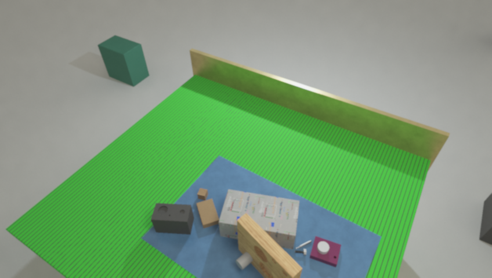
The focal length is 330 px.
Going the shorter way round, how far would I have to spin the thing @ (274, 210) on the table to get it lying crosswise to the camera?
12 deg
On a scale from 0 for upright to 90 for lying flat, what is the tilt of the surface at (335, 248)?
90 deg
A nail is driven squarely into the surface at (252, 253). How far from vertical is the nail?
88 deg
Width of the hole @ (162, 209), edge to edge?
29 millimeters
